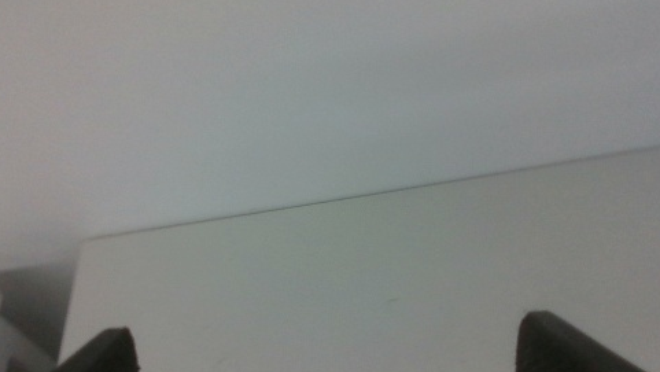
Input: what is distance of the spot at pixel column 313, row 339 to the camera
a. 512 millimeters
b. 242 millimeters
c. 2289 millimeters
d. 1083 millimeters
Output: a. 512 millimeters
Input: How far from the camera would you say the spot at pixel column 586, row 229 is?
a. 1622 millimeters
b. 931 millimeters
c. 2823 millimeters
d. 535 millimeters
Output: d. 535 millimeters
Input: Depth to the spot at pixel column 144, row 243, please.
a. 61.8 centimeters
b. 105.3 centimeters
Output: a. 61.8 centimeters
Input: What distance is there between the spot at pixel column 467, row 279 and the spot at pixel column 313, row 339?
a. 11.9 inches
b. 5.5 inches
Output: b. 5.5 inches
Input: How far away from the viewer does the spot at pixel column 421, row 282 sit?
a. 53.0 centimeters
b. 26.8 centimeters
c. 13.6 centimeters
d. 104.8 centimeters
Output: a. 53.0 centimeters
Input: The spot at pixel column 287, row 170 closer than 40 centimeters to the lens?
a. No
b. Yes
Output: a. No
